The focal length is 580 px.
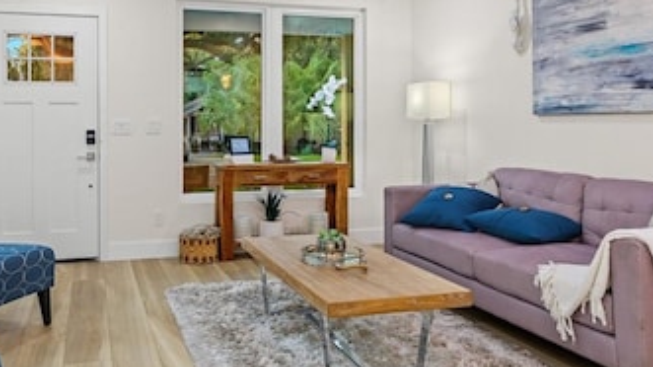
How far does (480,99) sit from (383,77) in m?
1.05

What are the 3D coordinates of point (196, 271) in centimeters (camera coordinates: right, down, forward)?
(-100, 66, 439)

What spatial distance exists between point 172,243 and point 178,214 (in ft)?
0.83

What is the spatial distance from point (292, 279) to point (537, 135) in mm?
2372

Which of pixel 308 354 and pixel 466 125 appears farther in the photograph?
pixel 466 125

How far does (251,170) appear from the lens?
477 cm

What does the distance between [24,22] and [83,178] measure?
1.34 m

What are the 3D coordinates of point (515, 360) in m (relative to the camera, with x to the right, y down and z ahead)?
(0.85, 0.80, 2.95)

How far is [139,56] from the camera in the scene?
15.1 feet

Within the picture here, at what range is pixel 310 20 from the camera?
5302 millimetres

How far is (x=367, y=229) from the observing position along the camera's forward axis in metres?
5.61

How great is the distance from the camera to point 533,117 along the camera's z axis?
4288 millimetres

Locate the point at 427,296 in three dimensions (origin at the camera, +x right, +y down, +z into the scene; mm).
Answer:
(384, 445, 2475)

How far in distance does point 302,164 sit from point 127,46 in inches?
69.6

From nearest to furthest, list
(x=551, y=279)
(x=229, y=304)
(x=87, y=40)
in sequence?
(x=551, y=279) → (x=229, y=304) → (x=87, y=40)

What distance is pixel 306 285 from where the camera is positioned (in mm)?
2580

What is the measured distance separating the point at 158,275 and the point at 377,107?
2539mm

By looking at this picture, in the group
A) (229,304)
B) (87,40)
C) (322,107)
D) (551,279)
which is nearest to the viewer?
(551,279)

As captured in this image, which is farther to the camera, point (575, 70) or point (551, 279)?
point (575, 70)

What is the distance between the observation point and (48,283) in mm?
3072

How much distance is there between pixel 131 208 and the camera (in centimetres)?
470

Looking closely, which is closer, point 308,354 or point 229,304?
point 308,354

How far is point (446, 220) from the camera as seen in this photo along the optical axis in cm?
385
